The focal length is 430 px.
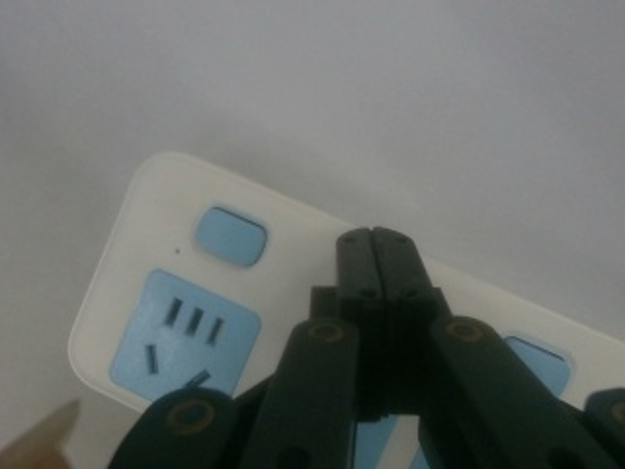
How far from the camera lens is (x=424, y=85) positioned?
0.446 feet

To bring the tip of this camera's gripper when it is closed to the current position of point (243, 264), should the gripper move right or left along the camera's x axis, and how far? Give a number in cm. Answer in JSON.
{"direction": "left", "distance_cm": 3.2}

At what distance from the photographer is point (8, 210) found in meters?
0.154

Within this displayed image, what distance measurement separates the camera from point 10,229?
0.154 m

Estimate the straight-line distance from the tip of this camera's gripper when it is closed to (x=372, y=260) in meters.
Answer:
0.027

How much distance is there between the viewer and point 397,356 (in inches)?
3.02

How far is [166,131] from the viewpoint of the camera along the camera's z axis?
0.146 metres

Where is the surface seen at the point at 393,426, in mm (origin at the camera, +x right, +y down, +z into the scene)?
(21, 50, 109)

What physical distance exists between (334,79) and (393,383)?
100mm

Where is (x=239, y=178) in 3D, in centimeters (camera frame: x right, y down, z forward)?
(-1.9, -1.5, 11.5)

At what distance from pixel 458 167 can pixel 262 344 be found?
8.2 centimetres

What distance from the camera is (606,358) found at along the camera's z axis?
4.07 inches

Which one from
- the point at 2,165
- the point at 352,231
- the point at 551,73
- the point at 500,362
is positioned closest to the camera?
the point at 500,362

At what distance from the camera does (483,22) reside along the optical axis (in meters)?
0.133

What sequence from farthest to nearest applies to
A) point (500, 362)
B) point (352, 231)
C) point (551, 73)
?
point (551, 73), point (352, 231), point (500, 362)

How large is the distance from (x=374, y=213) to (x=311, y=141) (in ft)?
0.103

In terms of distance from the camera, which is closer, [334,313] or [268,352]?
[334,313]

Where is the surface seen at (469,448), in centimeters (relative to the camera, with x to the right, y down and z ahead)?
(2.1, 2.9, 5.5)

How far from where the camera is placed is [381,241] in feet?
0.303

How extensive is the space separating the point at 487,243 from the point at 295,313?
0.068 meters

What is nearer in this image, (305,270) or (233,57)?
(305,270)

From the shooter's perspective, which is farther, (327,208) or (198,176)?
(327,208)

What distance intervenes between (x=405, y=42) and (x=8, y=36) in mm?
137

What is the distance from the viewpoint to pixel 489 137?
134 millimetres

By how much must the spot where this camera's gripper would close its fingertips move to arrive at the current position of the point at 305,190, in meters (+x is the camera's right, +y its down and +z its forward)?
(-0.017, -0.021, 0.029)

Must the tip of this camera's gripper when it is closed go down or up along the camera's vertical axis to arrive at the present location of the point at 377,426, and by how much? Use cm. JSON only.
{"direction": "down", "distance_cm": 4.3}

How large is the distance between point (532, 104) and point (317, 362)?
115 mm
